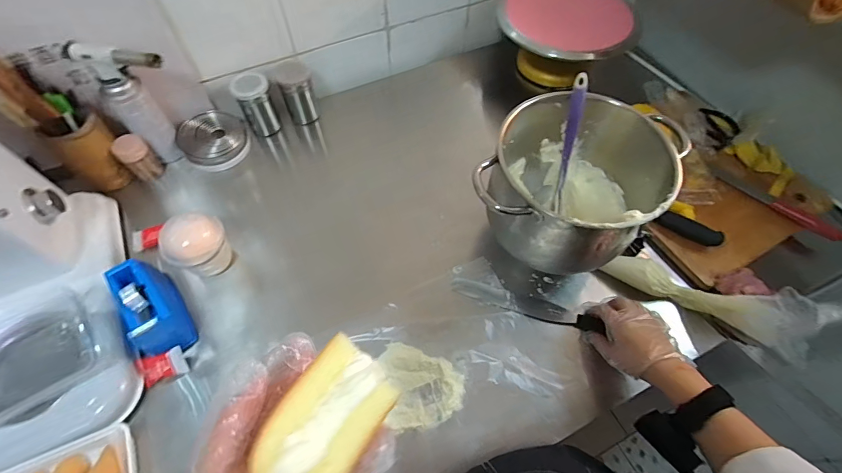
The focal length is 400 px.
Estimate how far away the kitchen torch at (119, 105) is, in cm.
69.0
